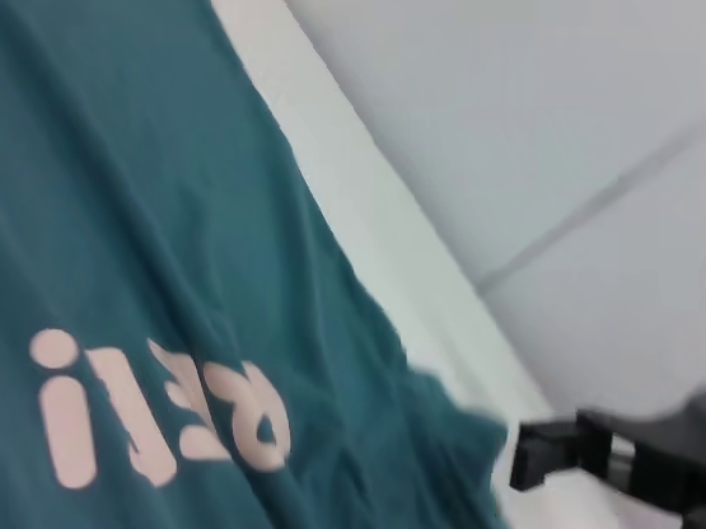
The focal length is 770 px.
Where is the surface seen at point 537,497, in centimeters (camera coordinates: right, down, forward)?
(14.1, 17.9, 59.7)

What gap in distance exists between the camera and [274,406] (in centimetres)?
33.5

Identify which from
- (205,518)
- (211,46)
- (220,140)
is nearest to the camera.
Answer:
(205,518)

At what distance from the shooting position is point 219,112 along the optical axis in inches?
21.29

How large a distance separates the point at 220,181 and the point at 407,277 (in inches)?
10.00

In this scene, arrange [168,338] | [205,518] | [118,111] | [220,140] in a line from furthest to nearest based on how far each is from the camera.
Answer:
[220,140]
[118,111]
[168,338]
[205,518]

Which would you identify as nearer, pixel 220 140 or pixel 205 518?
pixel 205 518

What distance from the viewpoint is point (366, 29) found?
0.981 meters

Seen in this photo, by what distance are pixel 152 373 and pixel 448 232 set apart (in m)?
0.663

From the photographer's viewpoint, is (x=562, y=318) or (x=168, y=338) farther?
(x=562, y=318)

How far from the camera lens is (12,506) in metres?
0.212

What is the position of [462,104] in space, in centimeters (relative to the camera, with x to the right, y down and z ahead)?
(13.1, -19.2, 92.5)

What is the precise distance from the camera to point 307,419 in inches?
14.12

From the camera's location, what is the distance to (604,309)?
0.851 m

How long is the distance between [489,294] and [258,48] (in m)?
0.379

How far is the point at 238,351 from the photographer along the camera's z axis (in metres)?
0.331

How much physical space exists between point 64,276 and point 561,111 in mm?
699

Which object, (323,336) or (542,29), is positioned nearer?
(323,336)

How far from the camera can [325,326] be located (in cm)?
44.6

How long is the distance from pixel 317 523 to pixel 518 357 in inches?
22.35

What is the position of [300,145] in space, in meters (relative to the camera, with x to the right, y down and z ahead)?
(-0.045, -0.102, 0.663)

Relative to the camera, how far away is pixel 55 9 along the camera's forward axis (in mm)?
428

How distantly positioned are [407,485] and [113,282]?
0.192 m
